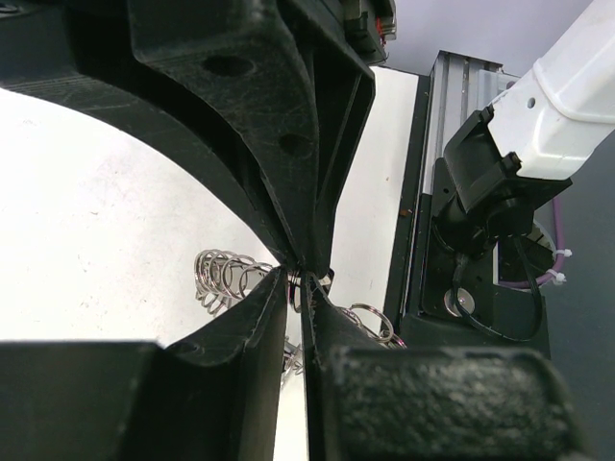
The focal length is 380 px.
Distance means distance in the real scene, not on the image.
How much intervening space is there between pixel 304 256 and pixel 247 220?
25mm

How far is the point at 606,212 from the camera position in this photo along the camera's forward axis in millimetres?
441

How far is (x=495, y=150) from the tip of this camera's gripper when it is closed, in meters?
0.21

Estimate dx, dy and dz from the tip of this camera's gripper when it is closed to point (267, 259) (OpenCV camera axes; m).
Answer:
(-0.033, 0.008, 0.233)

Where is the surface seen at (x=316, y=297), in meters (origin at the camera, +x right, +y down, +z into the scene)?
(0.003, 0.018, 0.111)

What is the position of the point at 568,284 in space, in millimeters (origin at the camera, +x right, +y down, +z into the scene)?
(277, 53, 393)

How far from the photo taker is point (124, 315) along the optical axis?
34.7 cm

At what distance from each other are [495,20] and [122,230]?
1.752 feet

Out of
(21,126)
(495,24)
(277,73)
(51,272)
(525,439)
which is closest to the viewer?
(525,439)

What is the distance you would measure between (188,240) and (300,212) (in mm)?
296

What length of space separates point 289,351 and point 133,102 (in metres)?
0.30

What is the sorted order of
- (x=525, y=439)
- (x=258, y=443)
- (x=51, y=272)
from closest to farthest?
(x=525, y=439), (x=258, y=443), (x=51, y=272)

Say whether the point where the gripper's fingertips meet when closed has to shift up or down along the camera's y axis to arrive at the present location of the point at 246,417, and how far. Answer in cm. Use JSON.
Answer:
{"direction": "down", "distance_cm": 1.7}

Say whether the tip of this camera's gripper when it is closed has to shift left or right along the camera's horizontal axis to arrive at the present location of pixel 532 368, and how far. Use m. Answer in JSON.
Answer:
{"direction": "right", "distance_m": 0.025}

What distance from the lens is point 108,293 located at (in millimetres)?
356

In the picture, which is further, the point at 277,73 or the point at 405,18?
the point at 405,18

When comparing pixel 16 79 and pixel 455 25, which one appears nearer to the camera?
pixel 16 79

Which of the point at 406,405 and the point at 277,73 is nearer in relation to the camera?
the point at 406,405

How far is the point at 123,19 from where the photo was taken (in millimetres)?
67

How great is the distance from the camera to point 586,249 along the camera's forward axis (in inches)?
16.34

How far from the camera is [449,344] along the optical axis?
35.3 centimetres

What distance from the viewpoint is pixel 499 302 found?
1.232ft

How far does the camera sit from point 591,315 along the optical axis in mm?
378

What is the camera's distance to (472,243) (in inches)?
14.43

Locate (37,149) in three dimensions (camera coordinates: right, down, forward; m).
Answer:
(-0.308, -0.099, 0.430)

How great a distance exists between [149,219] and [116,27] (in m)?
0.35

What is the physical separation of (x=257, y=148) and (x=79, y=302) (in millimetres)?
339
